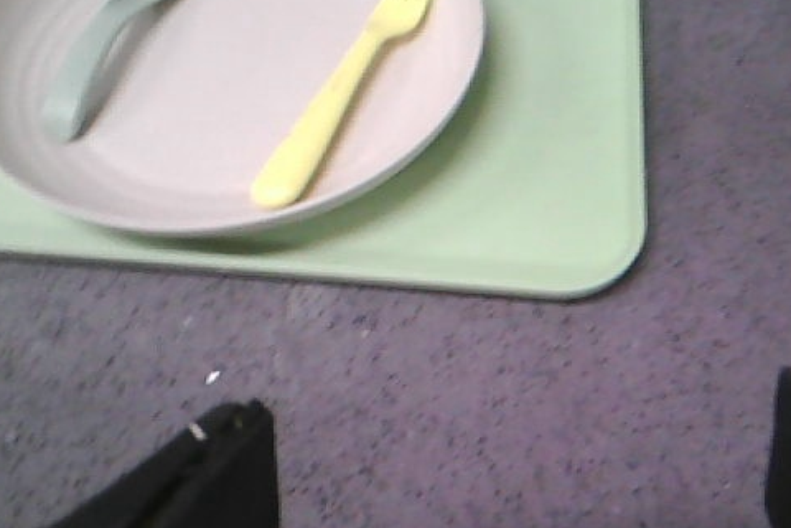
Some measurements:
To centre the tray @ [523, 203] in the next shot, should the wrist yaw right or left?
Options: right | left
right
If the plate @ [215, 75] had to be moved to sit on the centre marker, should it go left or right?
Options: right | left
right
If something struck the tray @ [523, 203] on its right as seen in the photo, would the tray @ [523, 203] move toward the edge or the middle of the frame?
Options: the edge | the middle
the middle
